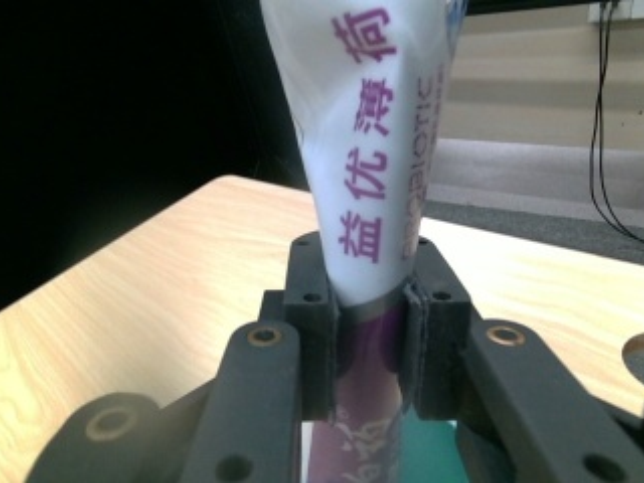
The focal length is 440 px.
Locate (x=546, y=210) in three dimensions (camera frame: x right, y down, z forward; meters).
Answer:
(0.789, -0.110, 1.538)

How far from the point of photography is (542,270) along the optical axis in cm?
34.5

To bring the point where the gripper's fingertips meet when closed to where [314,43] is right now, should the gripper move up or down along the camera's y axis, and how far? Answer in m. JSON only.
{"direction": "up", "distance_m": 0.035}

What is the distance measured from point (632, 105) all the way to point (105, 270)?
1349 millimetres

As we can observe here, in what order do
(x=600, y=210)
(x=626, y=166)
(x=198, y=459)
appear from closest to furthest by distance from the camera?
1. (x=198, y=459)
2. (x=626, y=166)
3. (x=600, y=210)

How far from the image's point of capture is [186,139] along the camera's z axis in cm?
120.0

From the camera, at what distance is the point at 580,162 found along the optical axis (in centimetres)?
138.6

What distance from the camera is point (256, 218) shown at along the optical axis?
0.523 m

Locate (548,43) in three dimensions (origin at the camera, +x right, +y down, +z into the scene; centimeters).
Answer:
(63.0, -55.3, 121.4)

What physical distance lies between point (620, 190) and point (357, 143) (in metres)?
1.585

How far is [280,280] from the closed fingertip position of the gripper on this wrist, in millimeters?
307

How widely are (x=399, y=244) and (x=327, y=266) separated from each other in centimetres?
1.5

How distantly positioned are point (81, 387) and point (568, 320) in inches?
14.83

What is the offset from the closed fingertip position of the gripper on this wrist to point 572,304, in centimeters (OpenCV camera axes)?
(17.0, 3.9, 19.8)

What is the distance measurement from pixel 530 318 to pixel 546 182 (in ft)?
4.496

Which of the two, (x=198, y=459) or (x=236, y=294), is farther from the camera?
(x=236, y=294)

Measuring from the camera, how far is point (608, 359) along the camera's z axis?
0.271m

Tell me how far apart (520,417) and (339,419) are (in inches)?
1.79

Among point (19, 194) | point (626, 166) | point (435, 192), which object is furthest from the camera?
point (435, 192)

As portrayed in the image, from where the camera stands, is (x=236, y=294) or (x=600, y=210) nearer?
(x=236, y=294)

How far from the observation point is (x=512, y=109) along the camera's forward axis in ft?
4.528

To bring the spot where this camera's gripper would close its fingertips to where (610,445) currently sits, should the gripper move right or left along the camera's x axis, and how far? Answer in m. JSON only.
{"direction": "right", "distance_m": 0.024}

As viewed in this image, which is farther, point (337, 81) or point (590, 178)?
point (590, 178)

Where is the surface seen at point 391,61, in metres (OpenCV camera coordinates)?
(0.010, -0.025, 0.060)

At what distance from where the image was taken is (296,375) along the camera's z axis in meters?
0.064

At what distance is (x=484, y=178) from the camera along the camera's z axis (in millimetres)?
1643

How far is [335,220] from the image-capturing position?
7.7 centimetres
